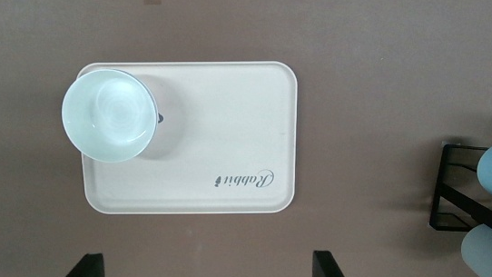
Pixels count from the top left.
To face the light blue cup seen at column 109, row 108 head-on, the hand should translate 157 mm left and 58 mm up.
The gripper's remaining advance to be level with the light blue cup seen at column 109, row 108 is 318 mm.
